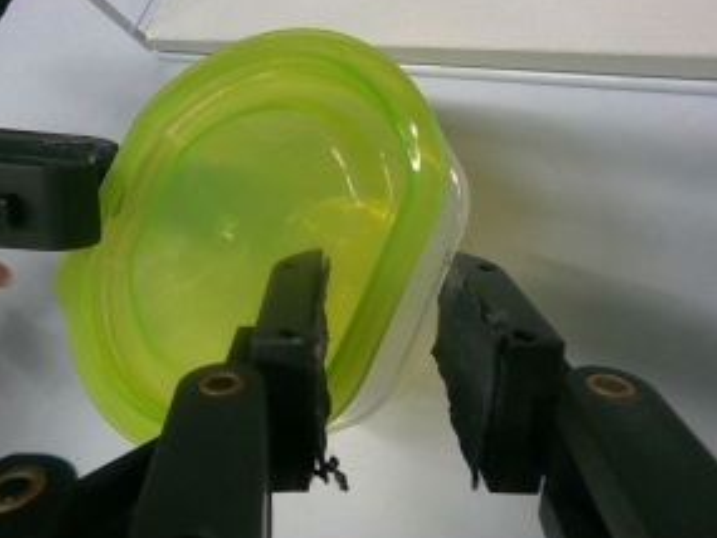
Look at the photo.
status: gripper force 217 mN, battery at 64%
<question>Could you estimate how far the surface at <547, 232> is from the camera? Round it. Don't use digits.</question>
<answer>Sixteen centimetres.</answer>
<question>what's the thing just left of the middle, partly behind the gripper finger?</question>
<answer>it's a clear plastic container with a see-through green lid.</answer>
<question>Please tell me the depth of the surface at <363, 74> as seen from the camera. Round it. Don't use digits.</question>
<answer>Ten centimetres.</answer>
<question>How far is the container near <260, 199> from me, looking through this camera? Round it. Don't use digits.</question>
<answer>Twelve centimetres.</answer>
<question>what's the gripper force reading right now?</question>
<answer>the gripper force is 217 mN.</answer>
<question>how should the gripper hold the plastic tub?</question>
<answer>gently, by its rim or side wall</answer>
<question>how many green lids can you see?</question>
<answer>just one</answer>
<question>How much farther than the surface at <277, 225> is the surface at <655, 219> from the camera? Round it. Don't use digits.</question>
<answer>Three centimetres.</answer>
